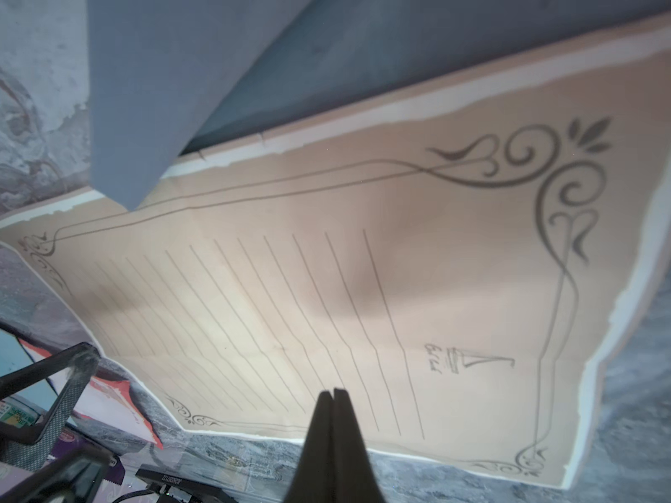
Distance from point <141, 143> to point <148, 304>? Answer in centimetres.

It's about 9.1 centimetres.

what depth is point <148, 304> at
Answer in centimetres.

14.7 centimetres or so.

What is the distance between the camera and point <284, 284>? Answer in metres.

I'd estimate 0.112 metres.

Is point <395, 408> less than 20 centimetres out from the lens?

yes

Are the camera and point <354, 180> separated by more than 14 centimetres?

no

